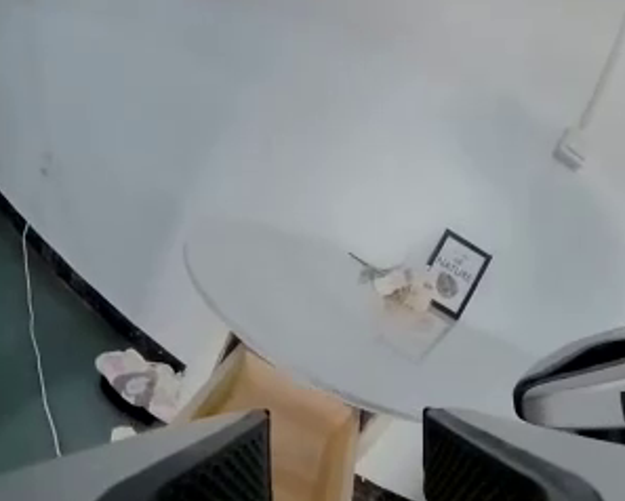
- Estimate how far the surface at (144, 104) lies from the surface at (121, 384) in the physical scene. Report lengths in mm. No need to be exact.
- approximately 966 millimeters
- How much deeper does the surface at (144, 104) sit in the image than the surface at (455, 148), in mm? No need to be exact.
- approximately 258 millimeters
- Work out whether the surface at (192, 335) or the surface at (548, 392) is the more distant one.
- the surface at (192, 335)
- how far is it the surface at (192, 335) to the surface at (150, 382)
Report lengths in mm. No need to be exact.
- approximately 214 millimeters
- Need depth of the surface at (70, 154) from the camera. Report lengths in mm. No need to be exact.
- approximately 1193 millimeters
